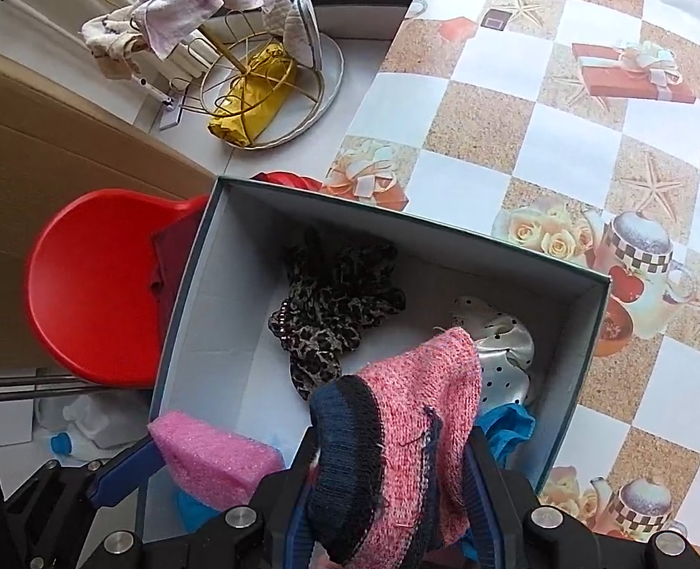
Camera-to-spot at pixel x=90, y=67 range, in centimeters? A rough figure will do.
89 cm, roughly.
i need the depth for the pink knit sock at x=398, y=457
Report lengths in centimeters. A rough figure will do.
Estimated at 9 cm.
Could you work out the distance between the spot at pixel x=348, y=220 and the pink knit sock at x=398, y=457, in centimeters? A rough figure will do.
Straight line: 15 cm.
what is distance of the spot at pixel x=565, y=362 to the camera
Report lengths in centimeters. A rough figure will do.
18 cm, roughly.
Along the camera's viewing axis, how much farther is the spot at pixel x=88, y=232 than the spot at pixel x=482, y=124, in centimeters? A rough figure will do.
Just about 29 cm.
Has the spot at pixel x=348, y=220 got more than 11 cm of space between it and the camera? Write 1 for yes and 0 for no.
1
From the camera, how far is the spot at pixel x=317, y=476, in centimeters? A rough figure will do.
Depth: 9 cm.
